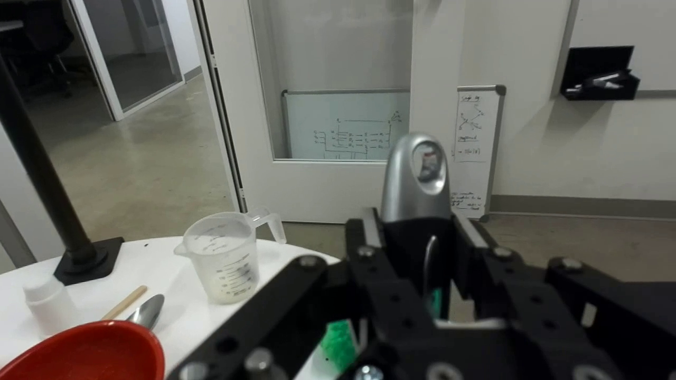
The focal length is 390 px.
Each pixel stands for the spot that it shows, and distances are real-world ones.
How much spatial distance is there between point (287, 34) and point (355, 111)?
43.6 centimetres

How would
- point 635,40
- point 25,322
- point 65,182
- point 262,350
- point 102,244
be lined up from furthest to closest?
point 65,182 → point 635,40 → point 102,244 → point 25,322 → point 262,350

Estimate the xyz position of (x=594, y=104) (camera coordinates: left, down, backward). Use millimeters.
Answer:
(-1058, -354, -1596)

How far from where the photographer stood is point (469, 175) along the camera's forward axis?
1.798m

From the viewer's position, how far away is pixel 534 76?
5.178ft

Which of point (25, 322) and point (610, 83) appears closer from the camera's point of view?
point (25, 322)

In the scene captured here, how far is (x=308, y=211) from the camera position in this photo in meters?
1.907

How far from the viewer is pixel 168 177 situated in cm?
248.0

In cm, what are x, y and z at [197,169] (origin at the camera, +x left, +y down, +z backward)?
(91.6, -13.4, -253.4)

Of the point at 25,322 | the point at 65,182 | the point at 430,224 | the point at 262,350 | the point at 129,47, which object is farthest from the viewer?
the point at 129,47

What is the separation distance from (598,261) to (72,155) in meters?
3.422

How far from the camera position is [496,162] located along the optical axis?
71.12 inches

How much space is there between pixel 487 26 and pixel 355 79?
1.842 feet

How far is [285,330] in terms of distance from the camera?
0.095m

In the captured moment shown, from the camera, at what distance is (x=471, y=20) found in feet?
4.948

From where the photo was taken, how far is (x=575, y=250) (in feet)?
5.473

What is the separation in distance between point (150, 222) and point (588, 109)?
212.0cm

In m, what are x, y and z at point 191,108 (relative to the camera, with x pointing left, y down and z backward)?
(1.407, -0.789, -3.739)

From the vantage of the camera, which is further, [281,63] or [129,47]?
[129,47]

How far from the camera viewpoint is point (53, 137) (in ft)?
11.027

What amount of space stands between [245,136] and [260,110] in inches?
5.99

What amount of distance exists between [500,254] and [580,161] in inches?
75.42

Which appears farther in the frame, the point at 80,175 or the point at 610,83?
the point at 80,175
